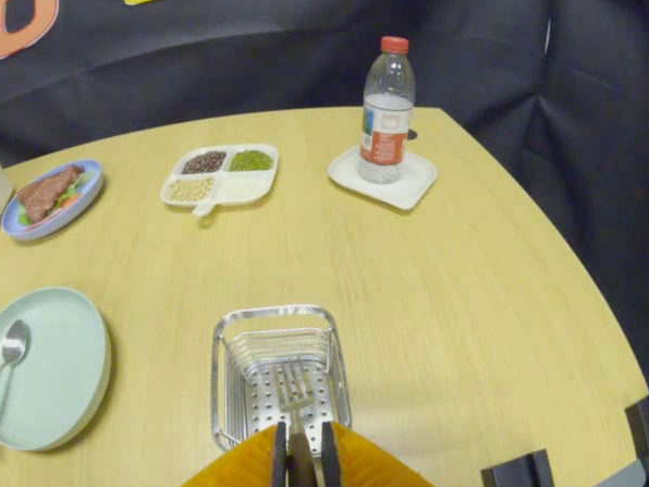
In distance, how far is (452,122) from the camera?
0.650m

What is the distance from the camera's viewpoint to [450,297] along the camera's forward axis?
1.070 feet

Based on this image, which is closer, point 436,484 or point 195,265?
point 436,484

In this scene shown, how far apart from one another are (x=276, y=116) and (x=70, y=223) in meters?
0.466

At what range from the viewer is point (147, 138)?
0.651 metres

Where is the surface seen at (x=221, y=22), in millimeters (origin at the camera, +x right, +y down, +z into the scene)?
(-228, -599, 627)

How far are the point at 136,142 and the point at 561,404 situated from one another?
0.853 m

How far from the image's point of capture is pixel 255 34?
0.665 m

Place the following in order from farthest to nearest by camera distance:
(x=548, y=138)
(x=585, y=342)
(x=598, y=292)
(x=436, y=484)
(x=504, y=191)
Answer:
1. (x=548, y=138)
2. (x=504, y=191)
3. (x=598, y=292)
4. (x=585, y=342)
5. (x=436, y=484)

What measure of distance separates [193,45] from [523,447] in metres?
0.977

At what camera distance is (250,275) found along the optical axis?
35.7 centimetres

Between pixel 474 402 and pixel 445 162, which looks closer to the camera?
pixel 474 402

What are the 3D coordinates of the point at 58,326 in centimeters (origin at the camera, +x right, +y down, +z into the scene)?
(-28.7, 9.4, 28.6)

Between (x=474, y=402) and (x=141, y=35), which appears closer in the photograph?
(x=474, y=402)

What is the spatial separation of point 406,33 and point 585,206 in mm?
651

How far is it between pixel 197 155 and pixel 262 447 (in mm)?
533

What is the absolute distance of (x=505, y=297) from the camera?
32.2 centimetres

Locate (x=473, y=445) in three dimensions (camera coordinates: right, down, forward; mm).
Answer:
(118, 175, 210)

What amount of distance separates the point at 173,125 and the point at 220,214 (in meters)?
0.422

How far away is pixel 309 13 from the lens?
0.641m

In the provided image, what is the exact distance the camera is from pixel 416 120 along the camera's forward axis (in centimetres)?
64.9

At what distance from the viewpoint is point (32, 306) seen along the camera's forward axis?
0.289m

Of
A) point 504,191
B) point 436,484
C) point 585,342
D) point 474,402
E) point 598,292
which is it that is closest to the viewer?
point 436,484
